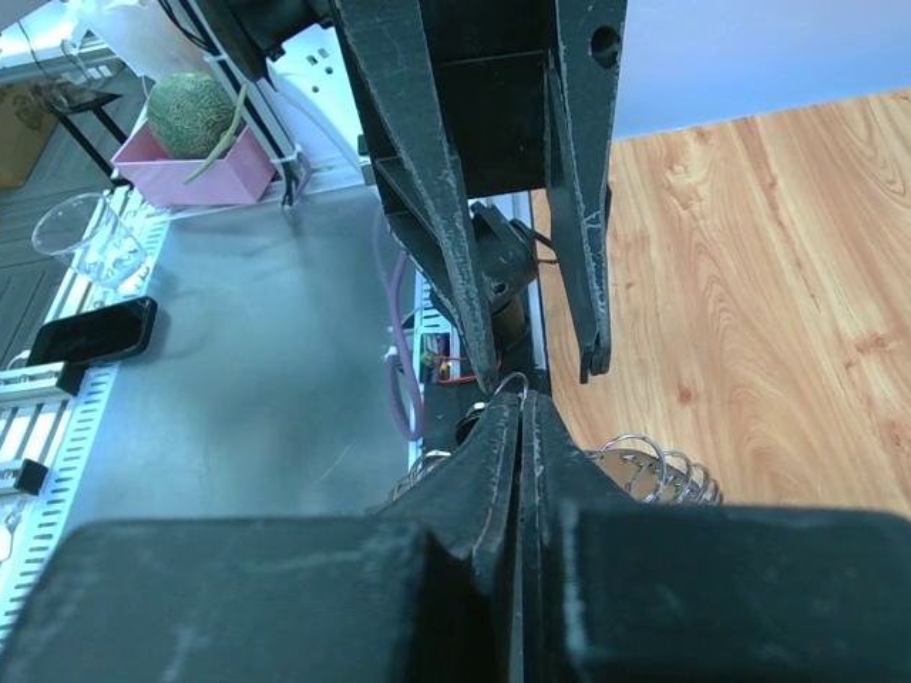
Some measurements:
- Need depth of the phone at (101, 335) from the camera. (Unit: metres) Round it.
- 0.68 m.
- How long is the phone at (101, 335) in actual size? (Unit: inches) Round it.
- 6 in.
